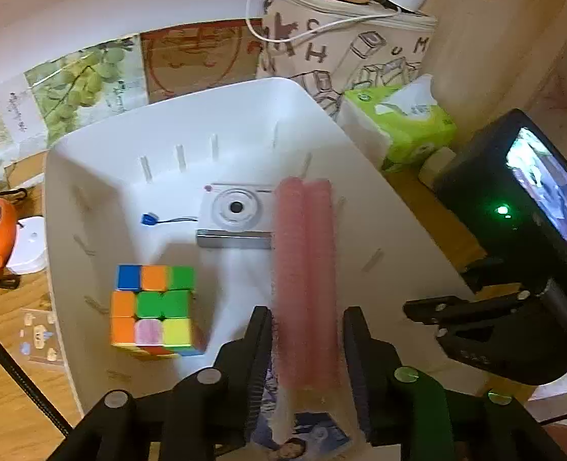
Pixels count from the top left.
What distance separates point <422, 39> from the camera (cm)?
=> 30.8
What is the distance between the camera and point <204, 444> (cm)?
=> 5.5
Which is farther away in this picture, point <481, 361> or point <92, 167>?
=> point <92, 167>
